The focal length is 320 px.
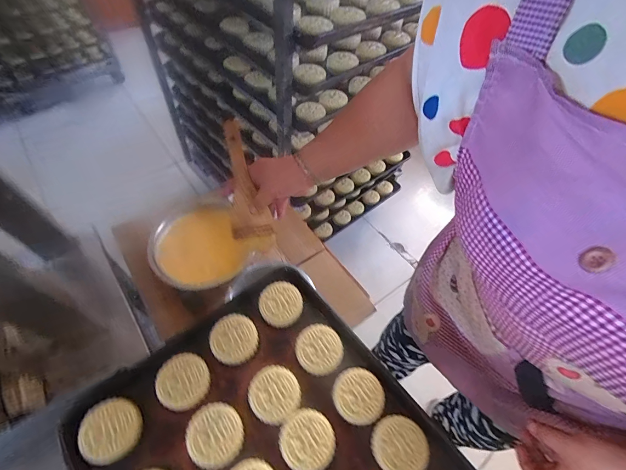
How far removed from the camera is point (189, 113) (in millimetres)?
1443

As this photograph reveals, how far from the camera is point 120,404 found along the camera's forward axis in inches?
17.56

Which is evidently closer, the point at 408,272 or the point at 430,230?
the point at 408,272

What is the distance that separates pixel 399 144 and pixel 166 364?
1.596 feet

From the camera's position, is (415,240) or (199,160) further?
(415,240)

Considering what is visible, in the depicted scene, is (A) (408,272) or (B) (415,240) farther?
(B) (415,240)

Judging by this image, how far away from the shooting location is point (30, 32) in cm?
170.4

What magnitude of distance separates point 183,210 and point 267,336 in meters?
0.399

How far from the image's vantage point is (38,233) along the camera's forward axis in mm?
582

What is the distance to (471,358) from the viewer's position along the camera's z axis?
0.571 meters

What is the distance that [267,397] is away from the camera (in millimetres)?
455

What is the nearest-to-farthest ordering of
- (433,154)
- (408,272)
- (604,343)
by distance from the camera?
(604,343), (433,154), (408,272)

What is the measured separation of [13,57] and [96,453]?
222.3 centimetres

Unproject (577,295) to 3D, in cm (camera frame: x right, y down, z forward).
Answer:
(17.1, 3.9, 20.5)

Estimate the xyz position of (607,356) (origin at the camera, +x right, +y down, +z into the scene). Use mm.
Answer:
(190, 78, 205)

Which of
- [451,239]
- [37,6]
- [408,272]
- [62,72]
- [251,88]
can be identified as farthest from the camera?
[62,72]

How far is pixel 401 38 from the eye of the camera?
81.4cm

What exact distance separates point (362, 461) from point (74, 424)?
39.9cm

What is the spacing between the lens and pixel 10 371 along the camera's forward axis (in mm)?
443

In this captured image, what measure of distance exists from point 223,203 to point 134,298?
29.9 centimetres

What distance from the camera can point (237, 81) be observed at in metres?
0.915

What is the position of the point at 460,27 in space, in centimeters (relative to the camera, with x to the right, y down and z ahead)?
(10.7, -15.0, 23.1)

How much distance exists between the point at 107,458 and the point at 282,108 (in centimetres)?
67.2
